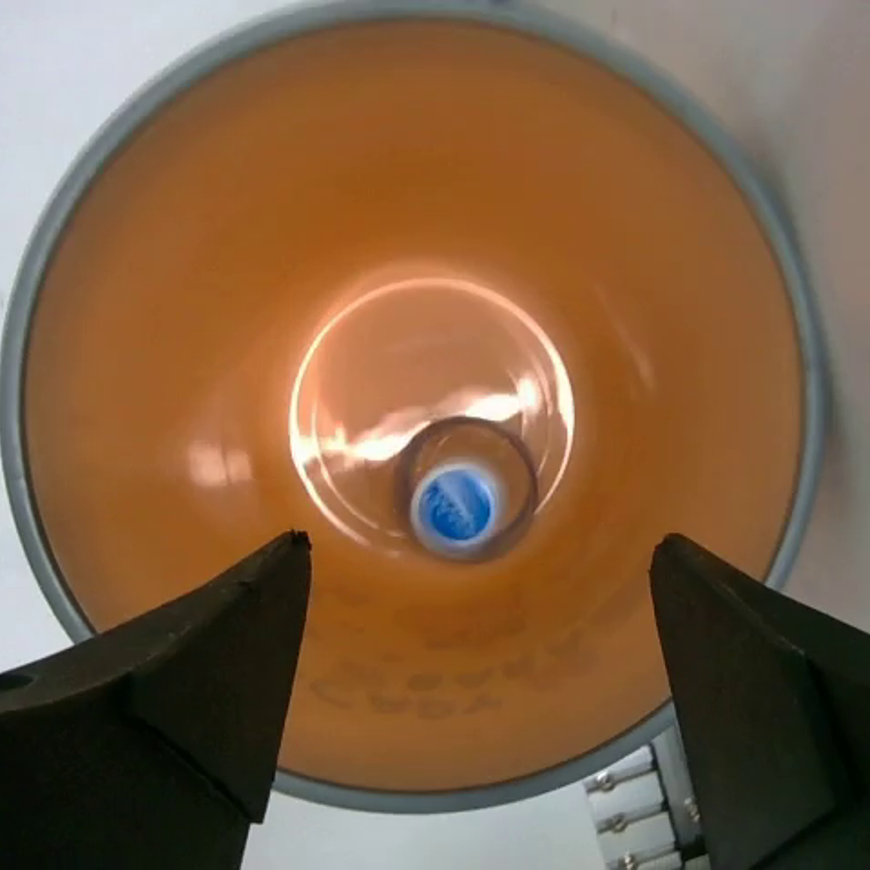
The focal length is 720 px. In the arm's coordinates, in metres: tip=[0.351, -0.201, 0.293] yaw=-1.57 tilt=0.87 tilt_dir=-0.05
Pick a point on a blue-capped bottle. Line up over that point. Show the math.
Blue-capped bottle: at (455, 504)
Going straight down, the gripper lands at: (457, 486)
Gap right in the image ≈ -0.001 m
Gap up in the image ≈ -0.011 m
Image right, in the arm's axes = (cos(yaw), sin(yaw)) = (cos(-1.57), sin(-1.57)) = (0.001, -1.000)
Image up, in the arm's axes = (-sin(yaw), cos(yaw)) = (1.000, 0.001)
Move = gap right * image right + gap up * image up = -0.001 * (0.001, -1.000) + (-0.011) * (1.000, 0.001) = (-0.011, 0.001) m
Target = tip + move = (0.351, -0.201) + (-0.011, 0.001) = (0.340, -0.200) m
Distance to move = sqrt((-0.011)^2 + 0.001^2) = 0.011 m
Lined up before the move (within 0.02 m)? 0.011 < 0.02, so yes
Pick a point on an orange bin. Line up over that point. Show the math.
Orange bin: at (37, 363)
Going straight down, the gripper lands at: (457, 486)
Gap right in the image ≈ -0.123 m
Gap up in the image ≈ 0.046 m
Image right, in the arm's axes = (cos(yaw), sin(yaw)) = (cos(-1.57), sin(-1.57)) = (0.001, -1.000)
Image up, in the arm's axes = (-sin(yaw), cos(yaw)) = (1.000, 0.001)
Move = gap right * image right + gap up * image up = -0.123 * (0.001, -1.000) + 0.046 * (1.000, 0.001) = (0.046, 0.123) m
Target = tip + move = (0.351, -0.201) + (0.046, 0.123) = (0.397, -0.078) m
Distance to move = sqrt(0.046^2 + 0.123^2) = 0.131 m
Lined up before the move (within 0.02 m)? 0.131 >= 0.02, so no
